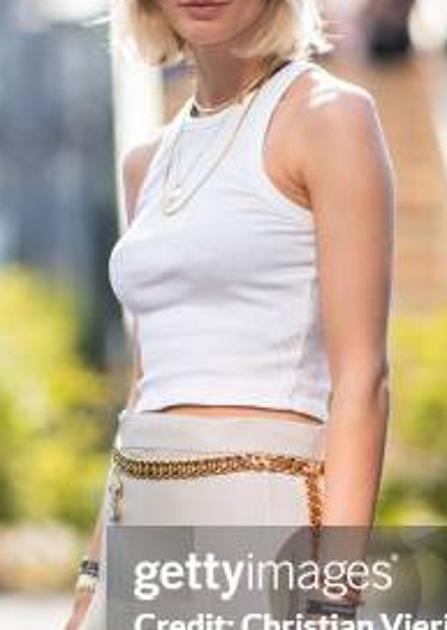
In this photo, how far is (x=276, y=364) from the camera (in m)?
3.67

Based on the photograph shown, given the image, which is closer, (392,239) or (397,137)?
(392,239)

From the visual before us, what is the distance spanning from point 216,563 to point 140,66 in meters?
0.83

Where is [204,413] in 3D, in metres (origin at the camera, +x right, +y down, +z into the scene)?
(-0.02, 0.13, 3.70)

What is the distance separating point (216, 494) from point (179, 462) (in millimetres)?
70

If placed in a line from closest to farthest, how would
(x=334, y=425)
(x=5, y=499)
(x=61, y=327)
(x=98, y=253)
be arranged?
(x=334, y=425) → (x=5, y=499) → (x=61, y=327) → (x=98, y=253)

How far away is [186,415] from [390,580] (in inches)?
13.5

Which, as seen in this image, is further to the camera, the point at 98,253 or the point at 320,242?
the point at 98,253

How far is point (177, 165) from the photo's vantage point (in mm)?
3859

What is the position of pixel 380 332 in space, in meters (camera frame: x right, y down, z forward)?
(0.20, 0.02, 3.60)

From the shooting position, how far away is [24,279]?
21285 mm

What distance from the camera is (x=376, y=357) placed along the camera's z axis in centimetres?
358

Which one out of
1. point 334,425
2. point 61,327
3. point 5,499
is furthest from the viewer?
point 61,327

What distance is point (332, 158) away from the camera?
3.61 metres

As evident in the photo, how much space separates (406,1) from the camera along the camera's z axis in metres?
23.8

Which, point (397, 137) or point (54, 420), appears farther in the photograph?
point (397, 137)

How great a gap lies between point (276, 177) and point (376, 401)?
336 mm

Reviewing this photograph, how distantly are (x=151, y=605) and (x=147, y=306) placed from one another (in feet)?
1.30

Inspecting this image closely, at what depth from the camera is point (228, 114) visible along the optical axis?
382 centimetres

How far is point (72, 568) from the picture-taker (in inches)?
626

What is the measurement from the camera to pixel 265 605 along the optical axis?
3646 mm

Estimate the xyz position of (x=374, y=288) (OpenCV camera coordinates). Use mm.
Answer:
(191, -34, 3602)

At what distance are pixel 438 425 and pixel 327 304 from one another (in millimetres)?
12424
